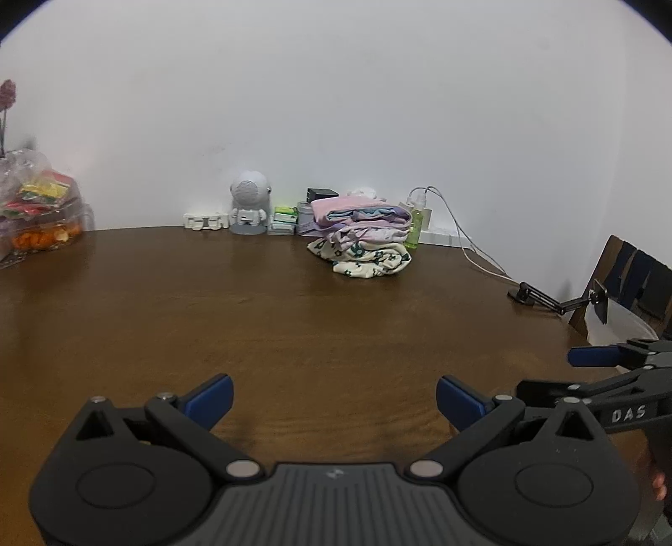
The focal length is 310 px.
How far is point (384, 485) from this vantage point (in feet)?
0.169

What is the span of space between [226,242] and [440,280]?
41.1 cm

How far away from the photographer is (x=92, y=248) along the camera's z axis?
48.6 cm

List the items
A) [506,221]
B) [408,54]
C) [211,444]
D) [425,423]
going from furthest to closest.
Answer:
[506,221] → [408,54] → [425,423] → [211,444]

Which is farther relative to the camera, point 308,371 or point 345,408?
point 308,371

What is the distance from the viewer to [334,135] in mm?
633

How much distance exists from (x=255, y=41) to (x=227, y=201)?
1.257 feet

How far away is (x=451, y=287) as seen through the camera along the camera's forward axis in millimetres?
525

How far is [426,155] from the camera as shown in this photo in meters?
0.691

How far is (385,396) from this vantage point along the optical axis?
0.282 metres

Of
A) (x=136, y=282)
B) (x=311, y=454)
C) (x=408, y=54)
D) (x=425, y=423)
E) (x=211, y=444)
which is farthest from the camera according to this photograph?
(x=408, y=54)

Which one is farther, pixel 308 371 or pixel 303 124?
pixel 303 124

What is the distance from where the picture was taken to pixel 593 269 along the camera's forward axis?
1020 mm

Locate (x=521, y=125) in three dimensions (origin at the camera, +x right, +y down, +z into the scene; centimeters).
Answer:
(52.7, -50.8, 67.9)

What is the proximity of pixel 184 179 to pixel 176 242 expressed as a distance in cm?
17.4

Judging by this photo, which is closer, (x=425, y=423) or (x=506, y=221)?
(x=425, y=423)

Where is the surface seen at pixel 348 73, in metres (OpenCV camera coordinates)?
(0.024, -0.510, 0.562)

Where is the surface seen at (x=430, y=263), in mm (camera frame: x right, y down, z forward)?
(186, -77, 612)

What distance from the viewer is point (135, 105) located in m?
0.488

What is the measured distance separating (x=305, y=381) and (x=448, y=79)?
2.496 ft

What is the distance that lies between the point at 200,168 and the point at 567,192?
111.1 cm

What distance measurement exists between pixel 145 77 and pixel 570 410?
82.8cm

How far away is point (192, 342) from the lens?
310 mm
